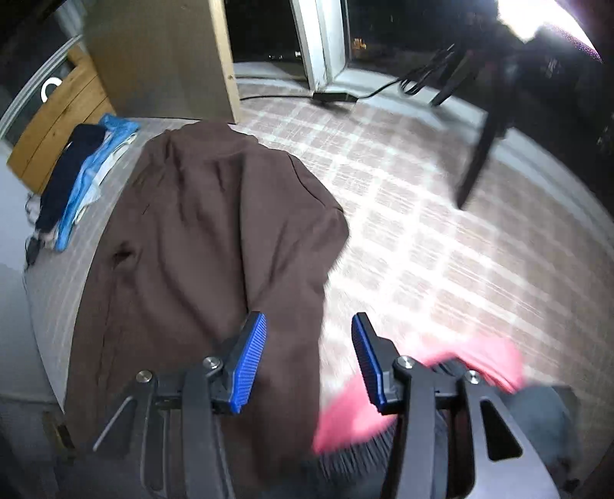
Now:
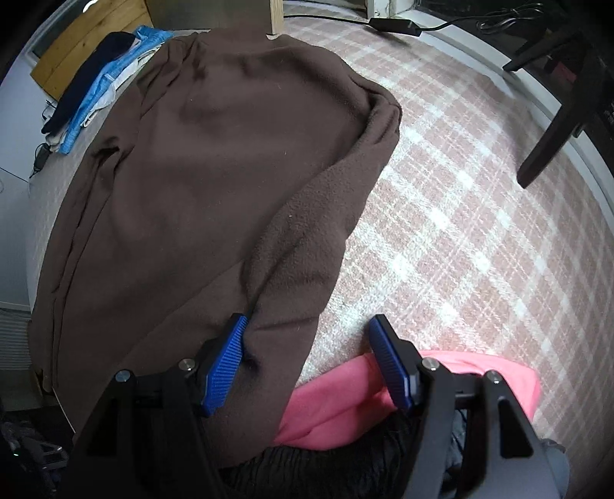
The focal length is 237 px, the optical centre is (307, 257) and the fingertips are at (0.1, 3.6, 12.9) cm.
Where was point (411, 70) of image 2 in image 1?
[355, 139]
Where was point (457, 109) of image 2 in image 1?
[396, 165]
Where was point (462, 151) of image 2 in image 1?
[405, 202]
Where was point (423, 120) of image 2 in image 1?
[372, 185]
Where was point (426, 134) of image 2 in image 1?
[376, 198]
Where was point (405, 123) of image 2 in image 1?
[358, 193]
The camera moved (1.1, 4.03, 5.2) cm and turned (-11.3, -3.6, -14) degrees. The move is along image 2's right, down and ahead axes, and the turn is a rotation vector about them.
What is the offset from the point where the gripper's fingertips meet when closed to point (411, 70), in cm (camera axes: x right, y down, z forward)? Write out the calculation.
Match in image 1: (355, 139)
Lens distortion: too large to triangulate
Depth ≈ 15.6 cm
Right of the camera ≈ 9.9 cm
Down from the camera ≈ -17.8 cm
Offset = (right, down, depth) - fingertips = (9.9, -17.8, 15.6) - (0.1, 3.6, 12.9) = (9.8, -21.4, 2.7) cm
Is that point where the fingertips would close? no
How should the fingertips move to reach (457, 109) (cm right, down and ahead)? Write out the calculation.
Match in image 1: (396, 165)
Lens distortion: too large to triangulate
Depth ≈ 14.1 cm
Right of the camera ≈ 12.7 cm
Down from the camera ≈ -12.5 cm
Offset = (right, down, depth) - fingertips = (12.7, -12.5, 14.1) - (0.1, 3.6, 12.9) = (12.6, -16.1, 1.2) cm
Is that point where the fingertips would close? no
